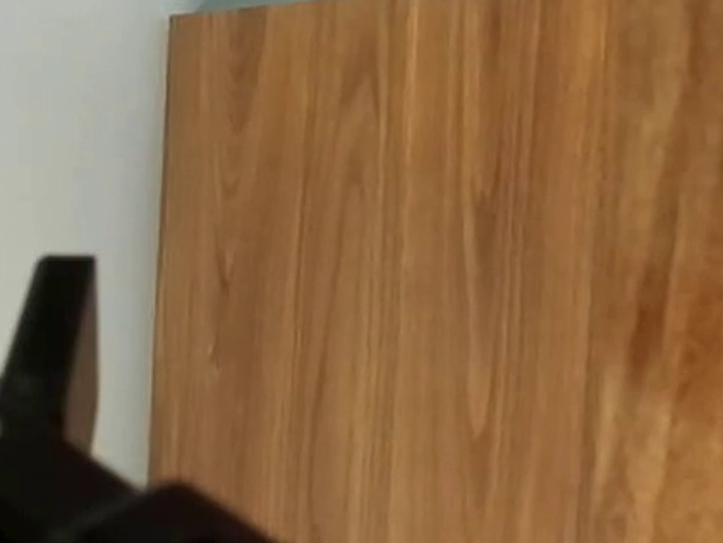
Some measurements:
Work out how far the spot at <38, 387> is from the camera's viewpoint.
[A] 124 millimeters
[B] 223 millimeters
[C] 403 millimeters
A
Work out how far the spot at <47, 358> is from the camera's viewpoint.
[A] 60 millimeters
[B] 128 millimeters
B
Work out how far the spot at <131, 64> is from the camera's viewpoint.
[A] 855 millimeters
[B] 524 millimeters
A
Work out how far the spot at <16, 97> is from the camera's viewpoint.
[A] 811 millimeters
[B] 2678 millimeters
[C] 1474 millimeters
A
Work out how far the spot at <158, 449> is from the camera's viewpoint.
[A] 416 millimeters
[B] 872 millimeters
B
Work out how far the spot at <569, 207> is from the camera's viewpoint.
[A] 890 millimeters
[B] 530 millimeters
B
